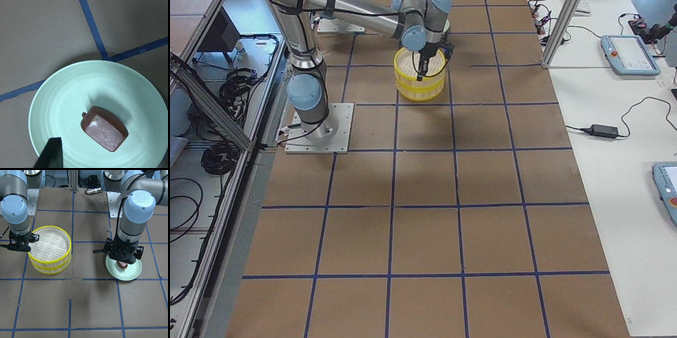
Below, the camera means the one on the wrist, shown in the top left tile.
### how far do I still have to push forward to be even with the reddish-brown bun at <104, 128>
Approximately 5.7in

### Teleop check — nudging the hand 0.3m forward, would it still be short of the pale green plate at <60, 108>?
No

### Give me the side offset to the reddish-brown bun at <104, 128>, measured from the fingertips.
1.1in to the left

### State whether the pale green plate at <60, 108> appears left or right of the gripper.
Left

